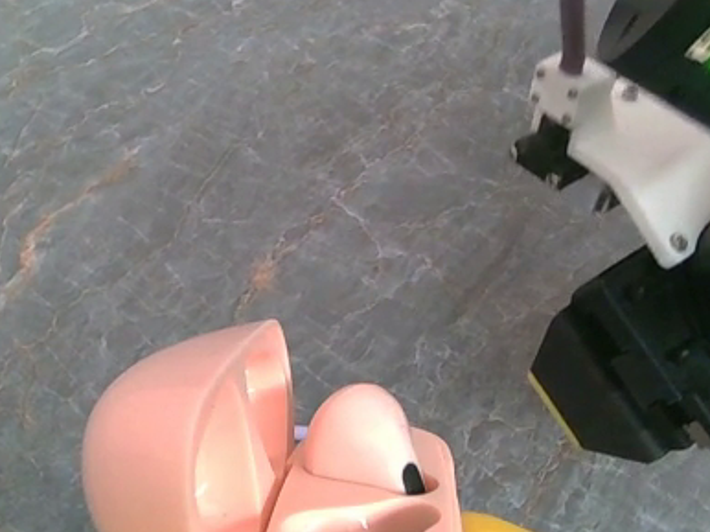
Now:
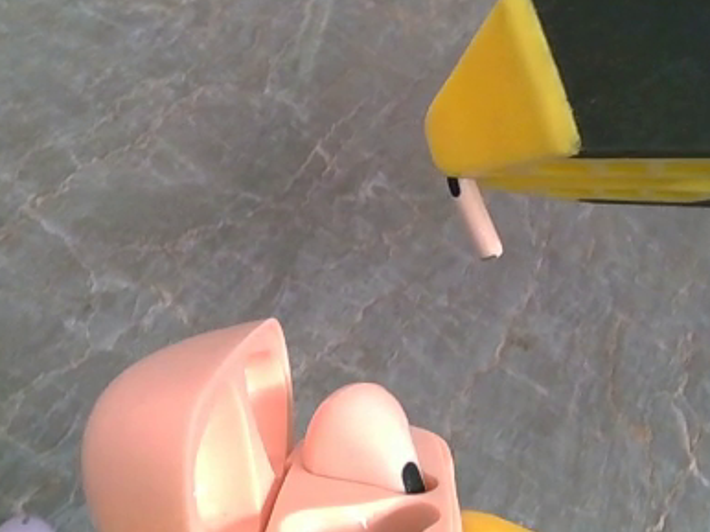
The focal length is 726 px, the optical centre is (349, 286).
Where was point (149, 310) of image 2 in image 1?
[416, 271]
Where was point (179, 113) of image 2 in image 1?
[436, 116]
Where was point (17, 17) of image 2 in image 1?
[321, 50]
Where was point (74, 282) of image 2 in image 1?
[367, 251]
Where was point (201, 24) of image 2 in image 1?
[453, 35]
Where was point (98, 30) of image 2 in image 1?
[376, 52]
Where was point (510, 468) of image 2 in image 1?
hidden
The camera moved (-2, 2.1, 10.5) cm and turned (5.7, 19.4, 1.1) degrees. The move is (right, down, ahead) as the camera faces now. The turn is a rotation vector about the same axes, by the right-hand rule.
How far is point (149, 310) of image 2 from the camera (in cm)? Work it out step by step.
Same point in image 1: (416, 271)
Lens distortion: small
Corrected for the turn = (416, 271) rotated by (-5.7, -19.4, -1.1) degrees = (166, 346)
Shift in y = 346 - 310 = 36 px
Pixels from centre = 346 - 286 = 60 px
Depth = (focal length * move down - pixels from centre * move ahead) / shift = (726 * 2.1 - 60 * 10.5) / 36 = (1524.6 - 630) / 36 = 894.6 / 36 = 24.9 cm
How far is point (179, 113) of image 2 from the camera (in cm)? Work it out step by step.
Same point in image 1: (436, 116)
Lens distortion: small
Corrected for the turn = (436, 116) rotated by (-5.7, -19.4, -1.1) degrees = (185, 190)
Shift in y = 190 - 113 = 77 px
Pixels from centre = 190 - 286 = -96 px
Depth = (focal length * move down - pixels from centre * move ahead) / shift = (726 * 2.1 - (-96) * 10.5) / 77 = (1524.6 - (-1008)) / 77 = 2532.6 / 77 = 32.9 cm
